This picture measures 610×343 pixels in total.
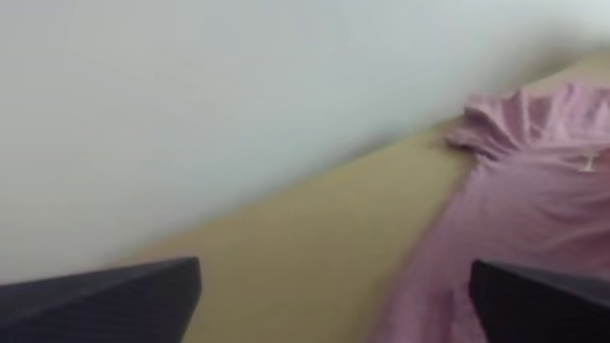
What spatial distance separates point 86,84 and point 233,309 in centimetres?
39.4

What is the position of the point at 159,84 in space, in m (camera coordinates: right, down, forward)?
(-0.208, -0.122, 0.619)

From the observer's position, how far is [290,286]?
0.42 metres

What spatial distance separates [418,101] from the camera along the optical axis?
72.7 centimetres

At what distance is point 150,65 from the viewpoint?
0.61 metres

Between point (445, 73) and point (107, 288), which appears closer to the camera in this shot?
point (107, 288)

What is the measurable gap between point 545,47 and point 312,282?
0.65 m

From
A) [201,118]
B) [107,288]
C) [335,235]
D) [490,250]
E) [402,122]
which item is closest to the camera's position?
[107,288]

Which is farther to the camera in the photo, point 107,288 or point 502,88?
point 502,88

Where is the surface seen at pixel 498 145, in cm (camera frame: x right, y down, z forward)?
(22.6, -3.0, 50.1)

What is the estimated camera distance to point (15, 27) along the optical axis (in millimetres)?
534

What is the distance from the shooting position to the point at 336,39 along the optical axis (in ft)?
2.15

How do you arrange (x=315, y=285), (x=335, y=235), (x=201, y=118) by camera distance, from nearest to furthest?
(x=315, y=285)
(x=335, y=235)
(x=201, y=118)

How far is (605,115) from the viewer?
1.556 ft

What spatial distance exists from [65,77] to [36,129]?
9.2cm

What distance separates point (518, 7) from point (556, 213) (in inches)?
19.83

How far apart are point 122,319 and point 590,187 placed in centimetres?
41.8

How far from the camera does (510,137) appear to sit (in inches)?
19.85

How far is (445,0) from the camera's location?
0.67 m

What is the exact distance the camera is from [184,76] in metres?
0.62

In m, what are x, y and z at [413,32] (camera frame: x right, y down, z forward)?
(0.169, -0.218, 0.680)

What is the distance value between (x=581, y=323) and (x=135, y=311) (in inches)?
3.06

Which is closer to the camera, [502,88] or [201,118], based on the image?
[201,118]
